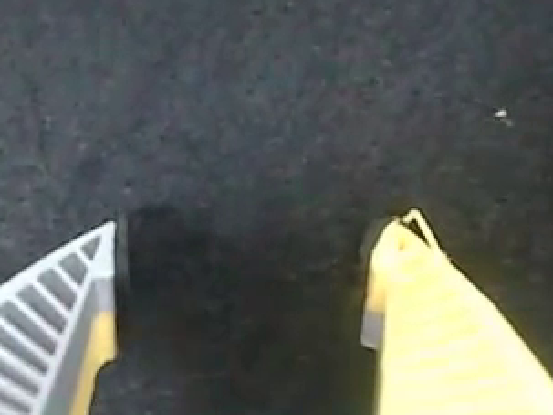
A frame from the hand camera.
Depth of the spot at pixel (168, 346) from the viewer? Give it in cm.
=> 17
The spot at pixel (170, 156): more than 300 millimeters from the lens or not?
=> nope
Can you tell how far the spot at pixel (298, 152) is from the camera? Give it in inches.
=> 6
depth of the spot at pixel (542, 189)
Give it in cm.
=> 16
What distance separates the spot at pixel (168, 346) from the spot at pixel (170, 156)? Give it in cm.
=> 4
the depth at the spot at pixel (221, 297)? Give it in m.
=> 0.16
